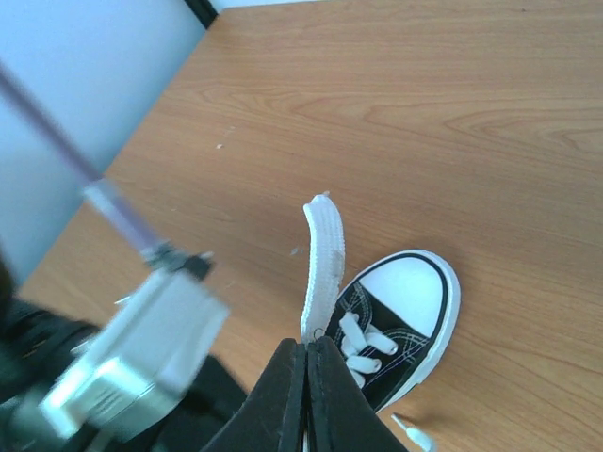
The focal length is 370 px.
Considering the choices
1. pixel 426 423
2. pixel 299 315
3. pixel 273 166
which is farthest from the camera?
pixel 273 166

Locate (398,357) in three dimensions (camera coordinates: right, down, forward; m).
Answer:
(0.067, 0.093, 0.258)

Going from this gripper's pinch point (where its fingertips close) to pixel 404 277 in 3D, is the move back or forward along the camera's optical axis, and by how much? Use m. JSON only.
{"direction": "forward", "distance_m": 0.182}

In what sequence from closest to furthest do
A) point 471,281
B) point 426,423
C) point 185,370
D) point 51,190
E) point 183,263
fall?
1. point 185,370
2. point 183,263
3. point 426,423
4. point 471,281
5. point 51,190

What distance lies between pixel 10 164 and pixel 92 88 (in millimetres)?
179

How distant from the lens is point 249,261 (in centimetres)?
40.2

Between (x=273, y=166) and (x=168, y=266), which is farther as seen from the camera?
(x=273, y=166)

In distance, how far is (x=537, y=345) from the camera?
0.844ft

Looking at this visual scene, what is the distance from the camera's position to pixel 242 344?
360 millimetres

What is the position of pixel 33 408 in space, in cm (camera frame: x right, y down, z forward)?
(-11.0, 7.5, 15.0)

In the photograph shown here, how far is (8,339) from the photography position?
6.42 inches

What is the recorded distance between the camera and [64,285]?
0.526 metres

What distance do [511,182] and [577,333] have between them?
130 millimetres

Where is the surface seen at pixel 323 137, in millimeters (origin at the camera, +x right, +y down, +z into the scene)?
(26, -105, 437)

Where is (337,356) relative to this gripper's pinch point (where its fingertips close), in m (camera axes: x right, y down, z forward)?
(0.006, -0.006, -0.018)

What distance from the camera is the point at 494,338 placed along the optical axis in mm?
271

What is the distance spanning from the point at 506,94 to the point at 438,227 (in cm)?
15.4

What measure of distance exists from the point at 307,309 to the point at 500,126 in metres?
0.329

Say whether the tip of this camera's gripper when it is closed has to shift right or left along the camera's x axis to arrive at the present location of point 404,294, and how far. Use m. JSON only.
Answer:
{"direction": "right", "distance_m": 0.074}

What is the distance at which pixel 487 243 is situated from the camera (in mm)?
302

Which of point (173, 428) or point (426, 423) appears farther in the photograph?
point (426, 423)

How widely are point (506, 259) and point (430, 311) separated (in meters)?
0.085

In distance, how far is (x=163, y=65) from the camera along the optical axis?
0.706m

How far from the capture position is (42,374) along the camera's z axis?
15.5cm

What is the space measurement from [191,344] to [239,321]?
0.268m

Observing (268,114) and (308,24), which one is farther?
(308,24)

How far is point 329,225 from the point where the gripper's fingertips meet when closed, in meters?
0.036
